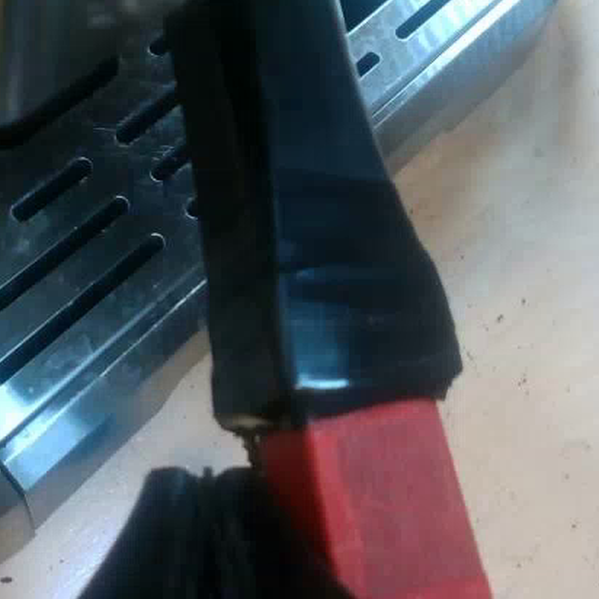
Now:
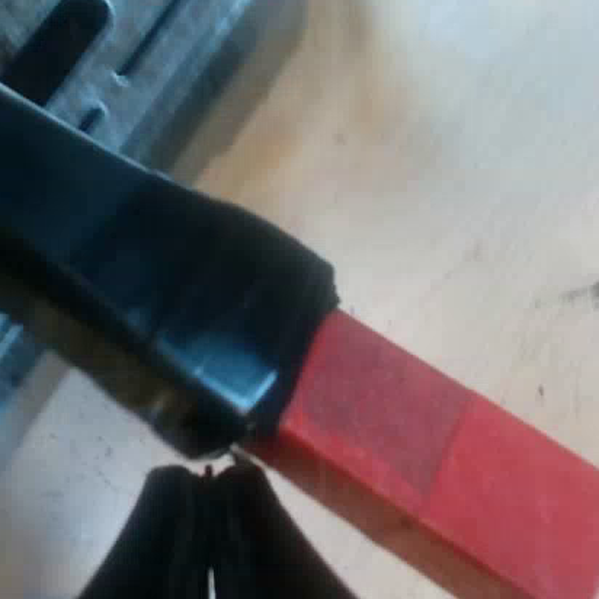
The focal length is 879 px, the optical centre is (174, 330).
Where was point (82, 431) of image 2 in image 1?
hidden
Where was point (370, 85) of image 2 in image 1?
[572, 115]
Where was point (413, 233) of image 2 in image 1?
[587, 251]
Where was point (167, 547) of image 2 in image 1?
on the gripper
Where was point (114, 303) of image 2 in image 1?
moved
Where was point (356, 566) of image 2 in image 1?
[483, 520]
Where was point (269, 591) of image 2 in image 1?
on the gripper
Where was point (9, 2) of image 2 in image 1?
out of view
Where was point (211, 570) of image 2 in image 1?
on the gripper
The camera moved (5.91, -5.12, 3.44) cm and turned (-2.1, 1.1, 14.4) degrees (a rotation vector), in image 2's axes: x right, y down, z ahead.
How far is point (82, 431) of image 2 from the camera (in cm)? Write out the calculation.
Same point in image 1: hidden, so can't triangulate
Depth ≈ 29.6 cm
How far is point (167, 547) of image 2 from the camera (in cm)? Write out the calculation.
Same point in image 1: it moves with the camera, so can't triangulate
Depth ≈ 9.2 cm
